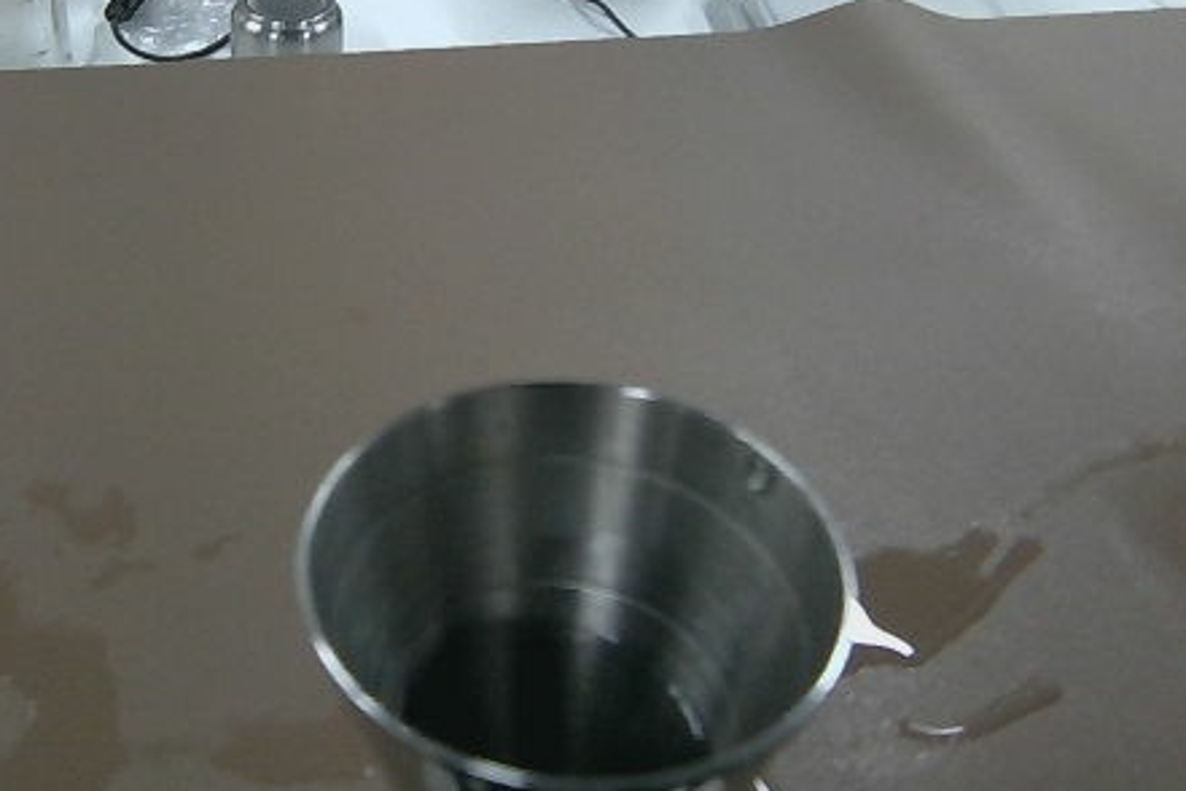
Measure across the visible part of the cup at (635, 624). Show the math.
True span ≈ 6.8 cm
Opposite edges: (307, 624), (848, 624)
Span in pixels = 848 - 307 = 541 px
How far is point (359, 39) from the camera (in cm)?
72.3
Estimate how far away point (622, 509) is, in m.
0.19
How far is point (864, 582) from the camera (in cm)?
29.4
